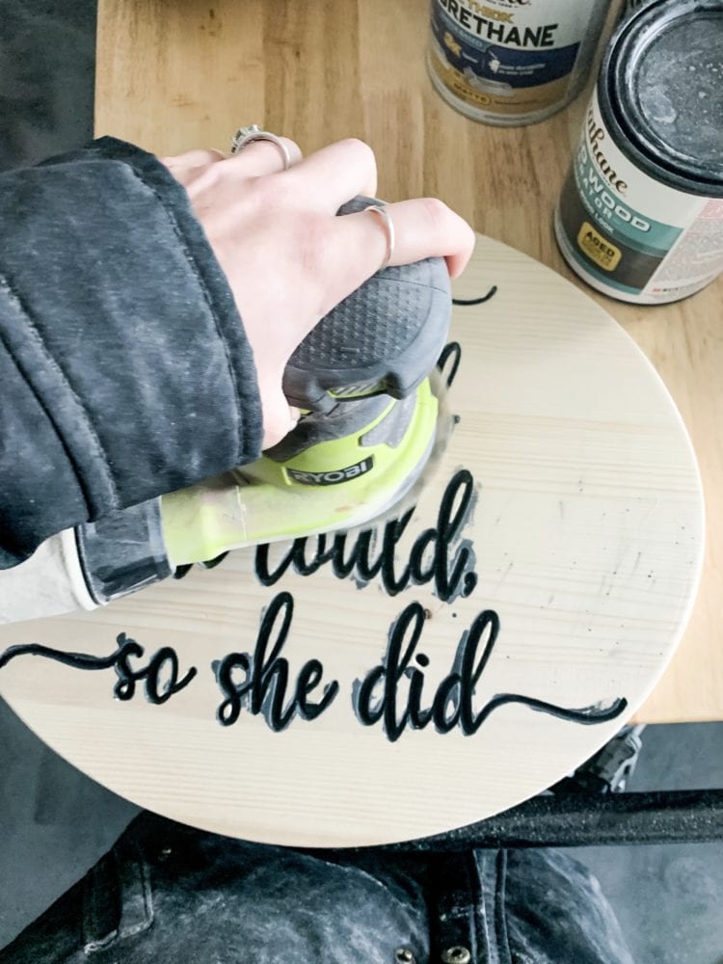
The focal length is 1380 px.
The breadth of the black rubber sander grip is about 7.7 centimeters.
From the viewpoint of this photo, the black rubber sander grip is 51.4 centimeters away.
Judging from the image, the silver ring located at 387,229 is about 2.2 centimeters long.
Physically, the ryobi logo text is about 3.7 centimeters in length.
Of the pair the silver ring located at 387,229 and the ryobi logo text, the one farther out is the ryobi logo text.
